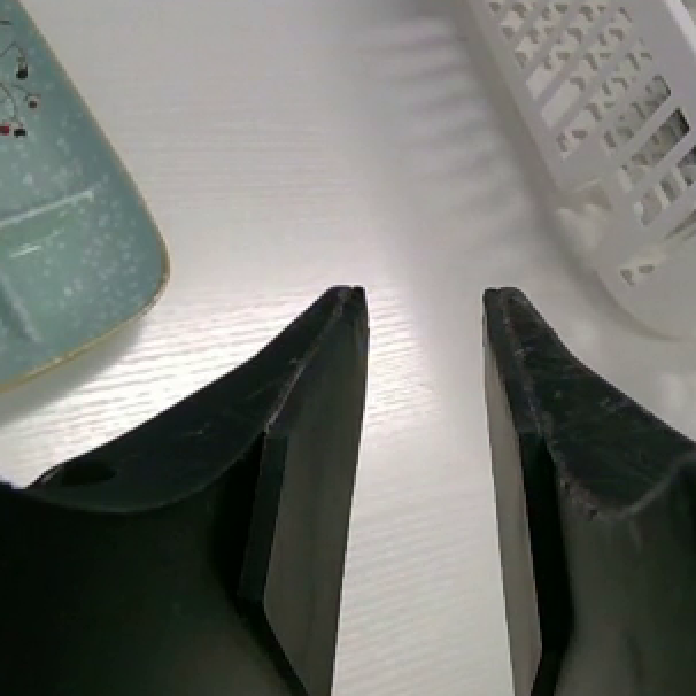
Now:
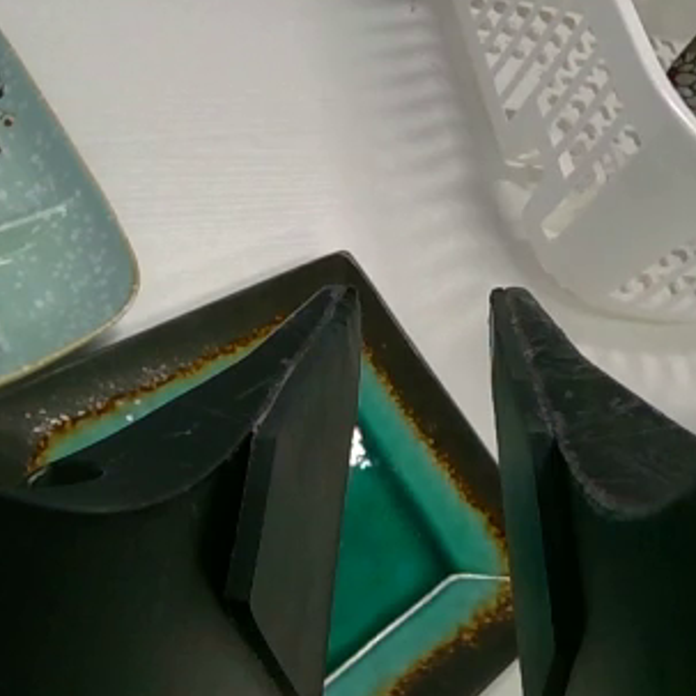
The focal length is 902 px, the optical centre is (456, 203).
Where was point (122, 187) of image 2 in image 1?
[149, 170]
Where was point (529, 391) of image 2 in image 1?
on the gripper
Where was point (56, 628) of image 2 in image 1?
on the gripper
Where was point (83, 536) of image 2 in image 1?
on the gripper
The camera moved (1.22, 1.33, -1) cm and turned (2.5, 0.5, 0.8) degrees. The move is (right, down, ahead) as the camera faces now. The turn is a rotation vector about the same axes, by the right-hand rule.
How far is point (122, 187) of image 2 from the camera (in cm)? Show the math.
Same point in image 1: (149, 170)
Lens distortion: small
With the camera's turn undone = (149, 170) rotated by (-2.5, -0.5, -0.8) degrees = (140, 214)
Disparity in y = 214 - 187 = 27 px
Pixels from centre = 214 - 203 = 11 px
Depth = (focal length * move down - pixels from centre * move ahead) / disparity = (902 * 1.33 - 11 * (-1)) / 27 = (1199.66 - (-11)) / 27 = 1210.66 / 27 = 44.8 cm
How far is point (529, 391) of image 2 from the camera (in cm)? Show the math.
Same point in image 1: it moves with the camera, so can't triangulate
Estimated depth ~ 9.6 cm
